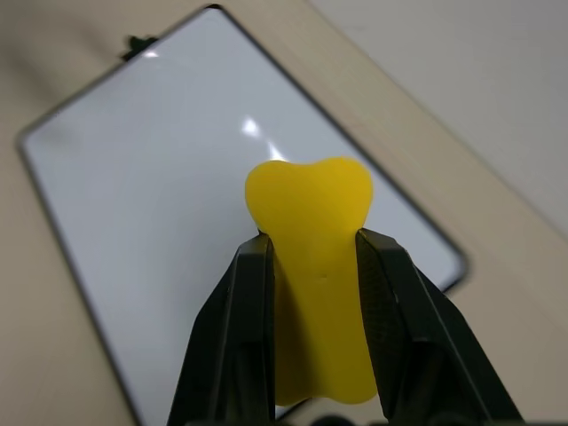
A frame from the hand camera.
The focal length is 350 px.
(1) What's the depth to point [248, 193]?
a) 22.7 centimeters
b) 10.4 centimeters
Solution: b) 10.4 centimeters
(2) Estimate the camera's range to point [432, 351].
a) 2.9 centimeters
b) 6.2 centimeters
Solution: b) 6.2 centimeters
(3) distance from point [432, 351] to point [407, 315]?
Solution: 0.7 centimeters.
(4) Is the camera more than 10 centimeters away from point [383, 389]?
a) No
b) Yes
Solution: a) No
